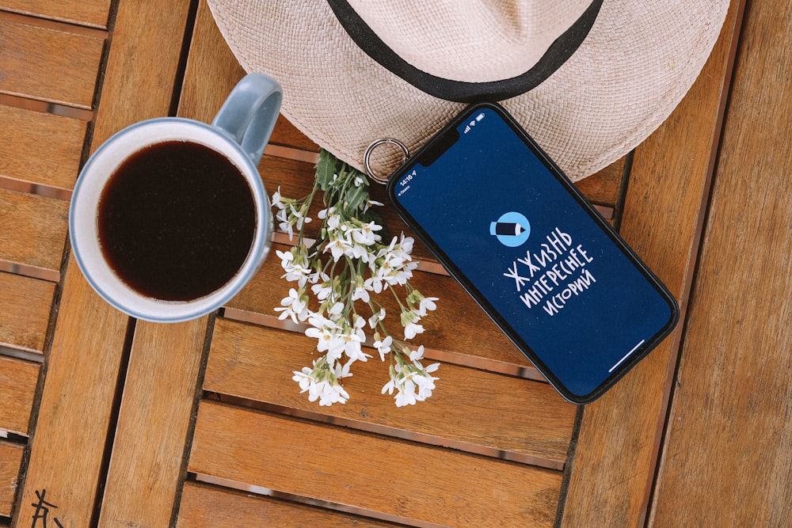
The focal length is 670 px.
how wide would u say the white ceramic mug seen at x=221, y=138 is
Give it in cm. Maybe 8.3cm.
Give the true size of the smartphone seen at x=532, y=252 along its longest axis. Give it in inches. Roughly 6.1in.
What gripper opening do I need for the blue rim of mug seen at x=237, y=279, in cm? About 8.6cm across.
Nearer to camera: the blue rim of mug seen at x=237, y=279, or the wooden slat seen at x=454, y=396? The blue rim of mug is nearer.
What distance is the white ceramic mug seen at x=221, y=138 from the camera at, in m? Roughly 0.271m.
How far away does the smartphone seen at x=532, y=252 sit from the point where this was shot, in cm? 34.4cm, roughly.
